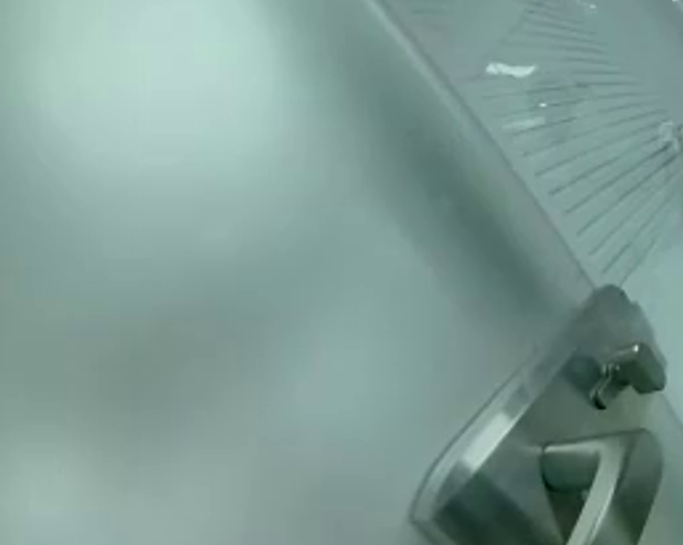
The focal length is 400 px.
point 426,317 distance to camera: 23 cm
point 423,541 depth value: 17 cm
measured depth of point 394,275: 24 cm
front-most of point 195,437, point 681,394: Point 195,437
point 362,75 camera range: 30 cm
